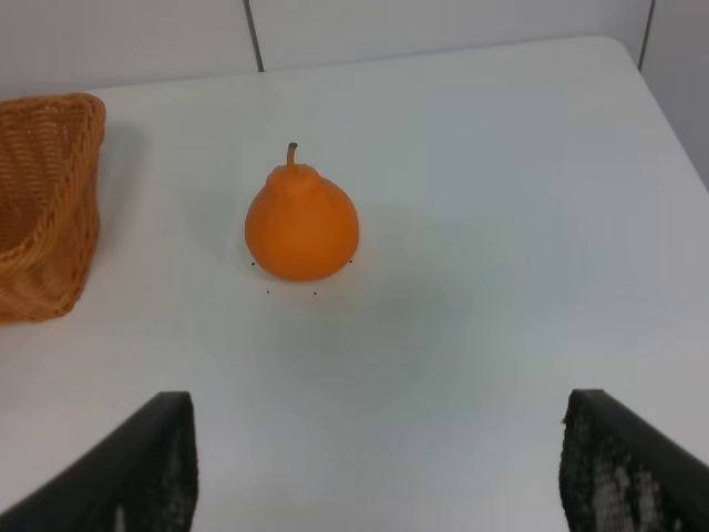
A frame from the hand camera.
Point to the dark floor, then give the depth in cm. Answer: I don't see the dark floor anywhere in the frame.
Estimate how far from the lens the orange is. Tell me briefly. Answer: From the lens, the orange is about 46.3 centimeters away.
